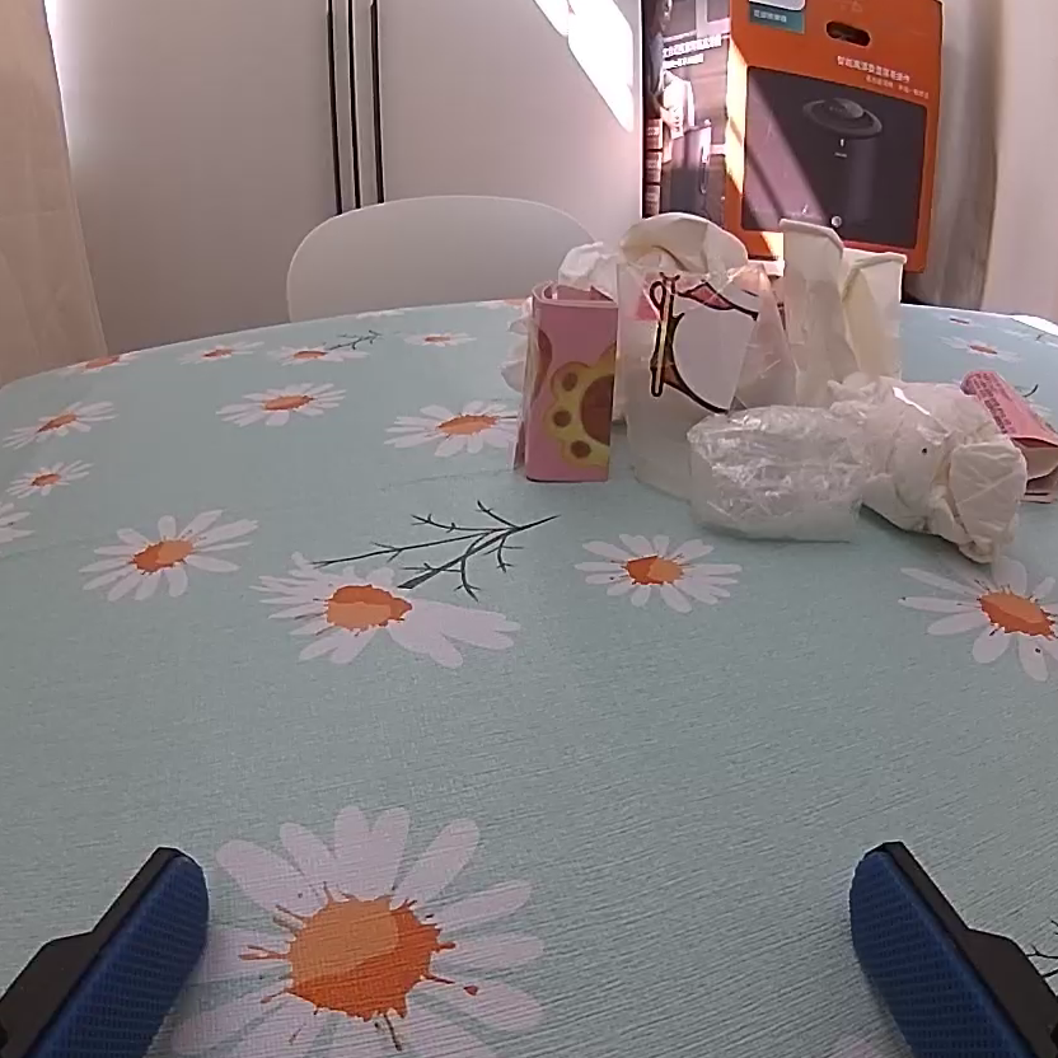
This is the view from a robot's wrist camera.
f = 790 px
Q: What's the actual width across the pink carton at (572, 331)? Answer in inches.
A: 1 in
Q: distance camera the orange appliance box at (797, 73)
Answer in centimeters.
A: 90 cm
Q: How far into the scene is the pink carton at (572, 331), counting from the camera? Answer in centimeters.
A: 22 cm
